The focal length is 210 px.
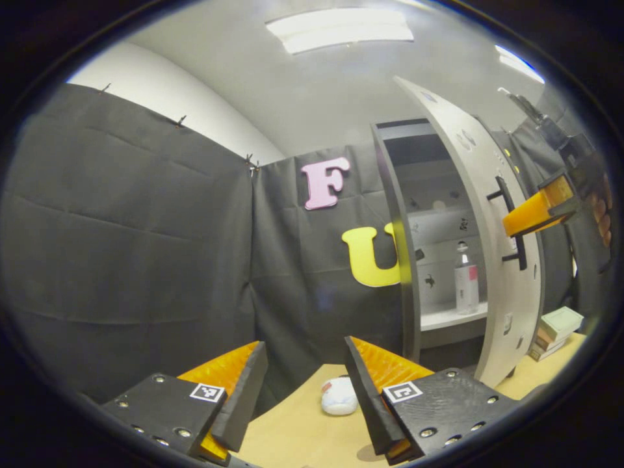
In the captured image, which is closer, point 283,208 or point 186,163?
point 186,163

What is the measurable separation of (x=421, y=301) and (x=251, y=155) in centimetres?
140.9

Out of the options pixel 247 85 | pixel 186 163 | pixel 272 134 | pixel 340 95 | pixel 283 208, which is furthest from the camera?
pixel 272 134

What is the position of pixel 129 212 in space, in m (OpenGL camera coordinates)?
(-0.647, 0.093, -0.523)

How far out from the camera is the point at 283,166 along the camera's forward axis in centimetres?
121.0

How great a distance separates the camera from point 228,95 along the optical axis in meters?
1.552

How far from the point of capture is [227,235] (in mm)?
970

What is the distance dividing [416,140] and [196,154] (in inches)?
39.11

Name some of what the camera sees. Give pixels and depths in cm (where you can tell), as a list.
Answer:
- cabinet [409, 195]: 73.6 cm
- wooden counter [306, 435]

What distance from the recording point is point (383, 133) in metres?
0.543

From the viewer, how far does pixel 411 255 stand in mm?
408

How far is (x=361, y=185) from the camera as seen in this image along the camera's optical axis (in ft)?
3.304

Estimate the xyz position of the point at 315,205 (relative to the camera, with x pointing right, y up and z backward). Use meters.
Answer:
(0.019, 0.168, -1.053)

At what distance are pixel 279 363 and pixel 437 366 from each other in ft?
2.631

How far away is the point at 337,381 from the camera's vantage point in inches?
18.95

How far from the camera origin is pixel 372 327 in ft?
2.626

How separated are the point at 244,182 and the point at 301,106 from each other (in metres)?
1.402

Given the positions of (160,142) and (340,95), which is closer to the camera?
(160,142)
